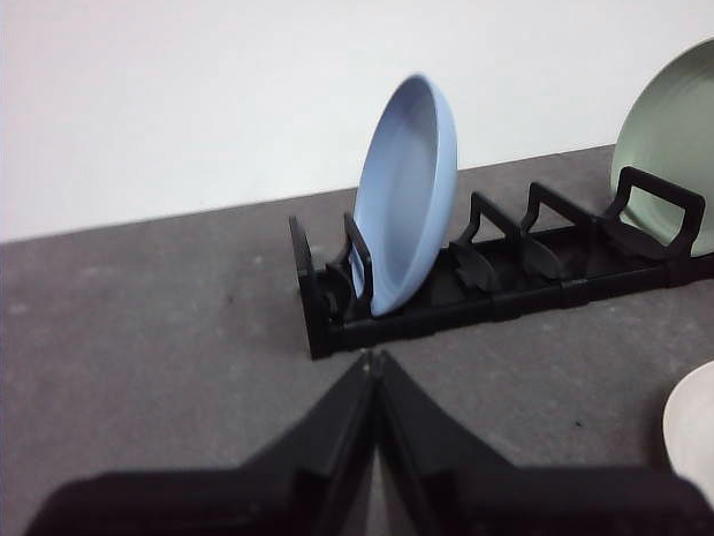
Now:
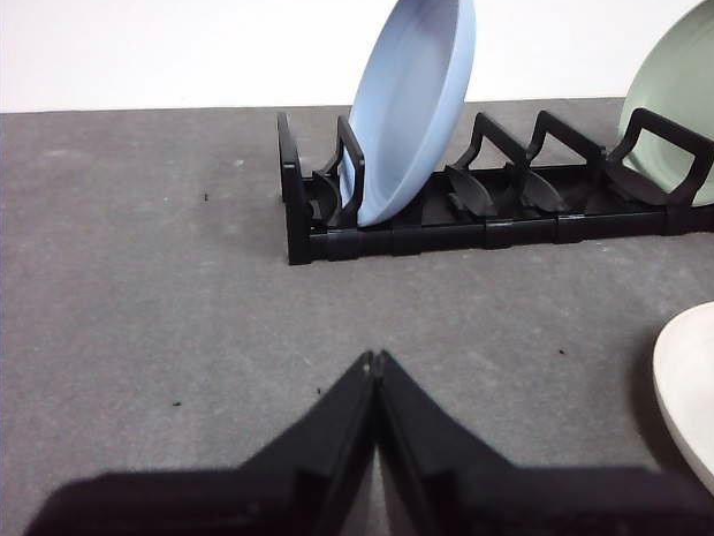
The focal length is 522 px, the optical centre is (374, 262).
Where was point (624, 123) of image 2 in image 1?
[615, 182]
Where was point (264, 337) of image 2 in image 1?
hidden
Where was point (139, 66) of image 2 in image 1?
[160, 179]
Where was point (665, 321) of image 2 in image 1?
[674, 382]
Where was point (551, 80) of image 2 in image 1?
[543, 139]
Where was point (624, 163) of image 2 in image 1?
[621, 218]
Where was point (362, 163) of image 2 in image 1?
[369, 259]
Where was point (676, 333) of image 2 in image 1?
[684, 396]
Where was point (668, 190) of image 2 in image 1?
[666, 243]
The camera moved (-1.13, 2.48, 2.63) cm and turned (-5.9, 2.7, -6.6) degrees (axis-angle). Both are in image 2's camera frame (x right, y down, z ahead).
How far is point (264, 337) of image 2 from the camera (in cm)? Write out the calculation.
Same point in image 1: hidden, so can't triangulate
Depth by eye ≈ 31.4 cm
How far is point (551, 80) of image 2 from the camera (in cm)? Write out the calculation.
Same point in image 1: (543, 139)
Lens distortion: small
Corrected for the turn = (543, 139) rotated by (5.9, -2.7, 6.6) degrees = (537, 102)
Disparity in y = 102 - 80 = 22 px
Pixels from centre = 102 - 262 = -160 px
Depth = (focal length * move down - pixels from centre * move ahead) / disparity = (522 * 2.48 - (-160) * 2.63) / 22 = (1294.56 - (-420.8)) / 22 = 1715.36 / 22 = 78.0 cm
